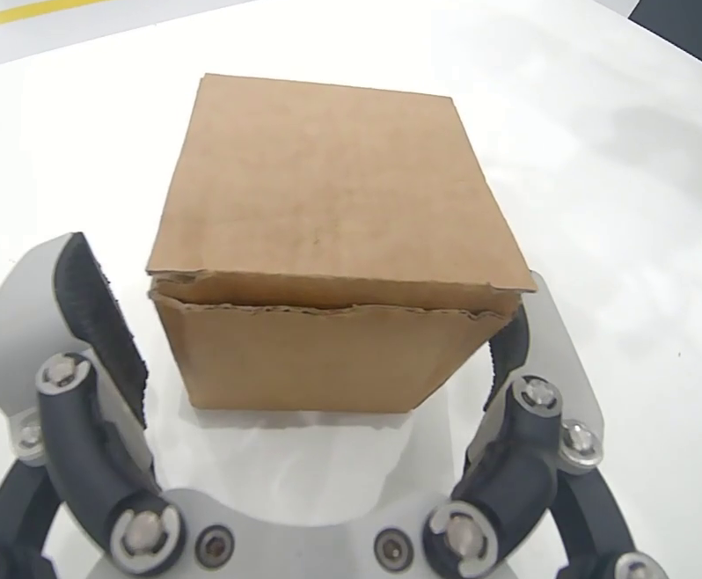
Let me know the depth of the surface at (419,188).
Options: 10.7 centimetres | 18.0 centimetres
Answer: 10.7 centimetres
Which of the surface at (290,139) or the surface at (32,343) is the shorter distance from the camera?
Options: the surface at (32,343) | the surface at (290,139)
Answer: the surface at (32,343)
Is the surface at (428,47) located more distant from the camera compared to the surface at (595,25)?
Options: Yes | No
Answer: No
